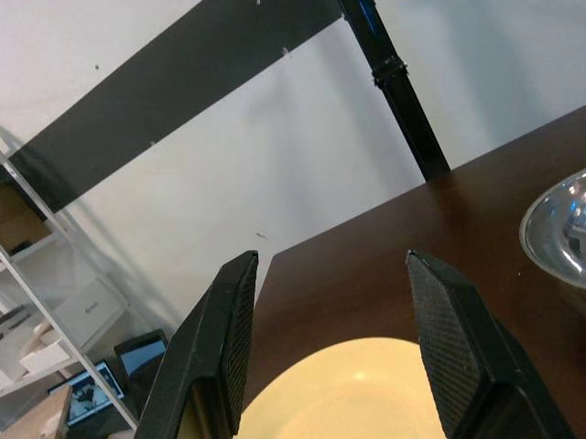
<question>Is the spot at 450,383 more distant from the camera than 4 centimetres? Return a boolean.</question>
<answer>true</answer>
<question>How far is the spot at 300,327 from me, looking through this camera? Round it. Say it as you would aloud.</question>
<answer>forty-two centimetres</answer>
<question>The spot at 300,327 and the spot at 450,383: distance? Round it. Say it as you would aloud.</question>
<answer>thirty-five centimetres</answer>
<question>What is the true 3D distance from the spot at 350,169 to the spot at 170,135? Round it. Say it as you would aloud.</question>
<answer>fifty centimetres</answer>
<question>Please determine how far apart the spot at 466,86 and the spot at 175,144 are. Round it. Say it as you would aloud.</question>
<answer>seventy-four centimetres</answer>
